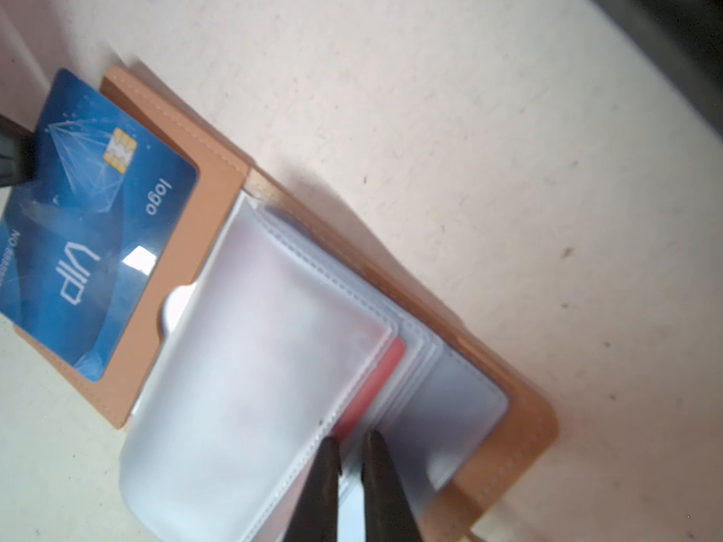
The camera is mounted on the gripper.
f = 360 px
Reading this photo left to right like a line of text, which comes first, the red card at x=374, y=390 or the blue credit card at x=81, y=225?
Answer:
the blue credit card
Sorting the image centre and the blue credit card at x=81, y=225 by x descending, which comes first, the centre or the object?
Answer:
the centre
